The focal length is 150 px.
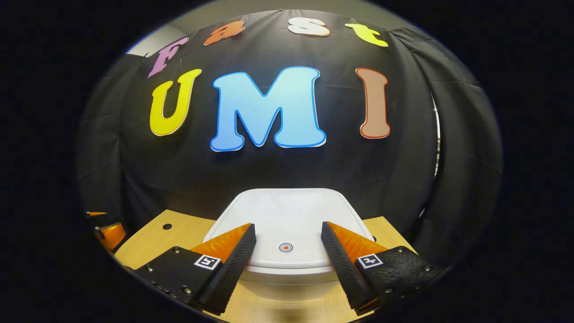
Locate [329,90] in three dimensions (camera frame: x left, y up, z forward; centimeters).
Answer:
(-12.9, 26.2, 37.5)

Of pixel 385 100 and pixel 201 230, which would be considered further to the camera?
pixel 201 230

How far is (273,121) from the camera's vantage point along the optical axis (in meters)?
0.384

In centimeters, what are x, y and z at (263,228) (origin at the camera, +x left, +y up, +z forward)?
(3.1, -9.0, 16.5)

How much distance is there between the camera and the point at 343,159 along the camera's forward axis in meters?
0.440

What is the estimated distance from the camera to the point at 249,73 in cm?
36.2

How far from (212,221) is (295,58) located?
2.580 feet

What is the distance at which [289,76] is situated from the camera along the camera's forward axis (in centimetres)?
36.1

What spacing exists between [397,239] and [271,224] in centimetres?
52.8

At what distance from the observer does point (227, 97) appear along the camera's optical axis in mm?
369

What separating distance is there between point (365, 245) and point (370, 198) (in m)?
0.499

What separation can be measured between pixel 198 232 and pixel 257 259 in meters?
0.509

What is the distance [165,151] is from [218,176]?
0.280 metres

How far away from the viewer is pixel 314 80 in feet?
1.199

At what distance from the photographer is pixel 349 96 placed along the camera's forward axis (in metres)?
0.379

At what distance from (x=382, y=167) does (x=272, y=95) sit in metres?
0.476

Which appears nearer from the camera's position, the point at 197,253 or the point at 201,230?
the point at 197,253

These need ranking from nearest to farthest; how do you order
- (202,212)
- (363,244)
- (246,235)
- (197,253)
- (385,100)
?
1. (197,253)
2. (363,244)
3. (246,235)
4. (385,100)
5. (202,212)

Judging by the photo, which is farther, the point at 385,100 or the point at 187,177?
the point at 187,177

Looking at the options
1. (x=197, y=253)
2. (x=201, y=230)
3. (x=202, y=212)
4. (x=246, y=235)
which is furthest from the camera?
(x=202, y=212)

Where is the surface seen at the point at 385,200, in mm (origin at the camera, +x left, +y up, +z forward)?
(-429, -174, 504)

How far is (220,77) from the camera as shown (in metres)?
0.355

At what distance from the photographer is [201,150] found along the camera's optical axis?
42.0cm
